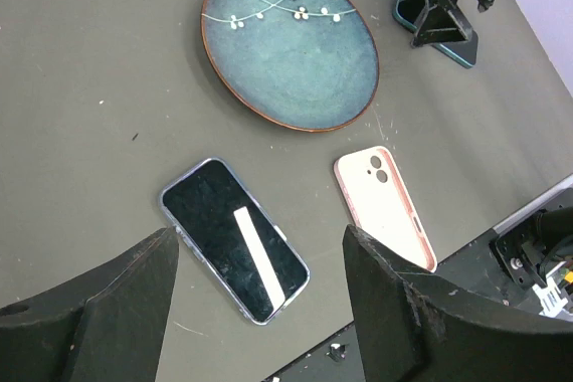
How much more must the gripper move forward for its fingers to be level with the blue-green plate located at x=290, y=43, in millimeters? Around 325 mm forward.
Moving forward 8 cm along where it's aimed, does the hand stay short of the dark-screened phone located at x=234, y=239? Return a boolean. true
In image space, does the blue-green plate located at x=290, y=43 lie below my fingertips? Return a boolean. False.
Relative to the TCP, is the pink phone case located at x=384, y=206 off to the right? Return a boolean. true
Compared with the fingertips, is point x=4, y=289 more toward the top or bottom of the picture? Point x=4, y=289 is closer to the bottom edge than the fingertips.
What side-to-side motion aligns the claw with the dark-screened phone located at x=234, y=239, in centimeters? About 2.2 cm left, I think.
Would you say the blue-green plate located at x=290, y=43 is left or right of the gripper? The answer is right.
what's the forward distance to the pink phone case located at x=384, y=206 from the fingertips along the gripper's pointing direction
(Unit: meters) About 0.183 m along the axis.
